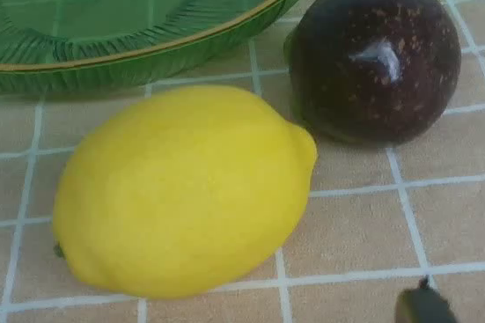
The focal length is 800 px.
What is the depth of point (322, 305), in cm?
25.9
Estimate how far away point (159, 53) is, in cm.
31.2
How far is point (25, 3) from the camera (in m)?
0.413
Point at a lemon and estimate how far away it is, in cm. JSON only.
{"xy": [181, 196], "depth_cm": 23.1}
